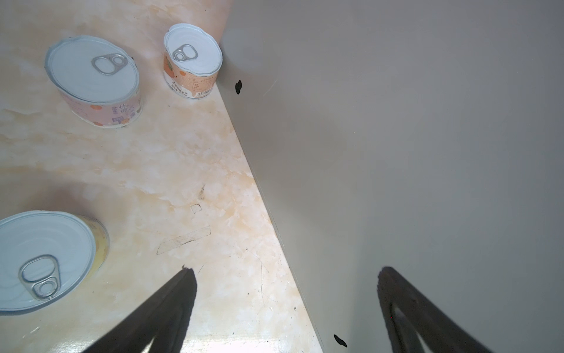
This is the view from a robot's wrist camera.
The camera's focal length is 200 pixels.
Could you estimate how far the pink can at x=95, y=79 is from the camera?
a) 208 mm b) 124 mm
a)
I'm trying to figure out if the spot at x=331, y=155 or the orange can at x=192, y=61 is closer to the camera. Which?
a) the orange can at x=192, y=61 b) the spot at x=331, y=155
b)
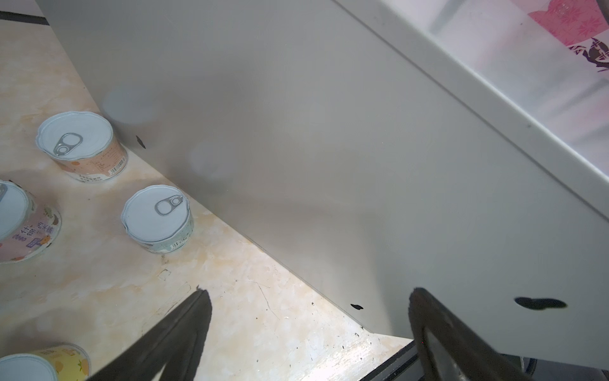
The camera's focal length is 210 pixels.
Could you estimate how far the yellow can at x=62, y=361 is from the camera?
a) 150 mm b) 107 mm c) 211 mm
c)
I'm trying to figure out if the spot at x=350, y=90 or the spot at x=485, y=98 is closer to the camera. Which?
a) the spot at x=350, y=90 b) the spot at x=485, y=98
b)
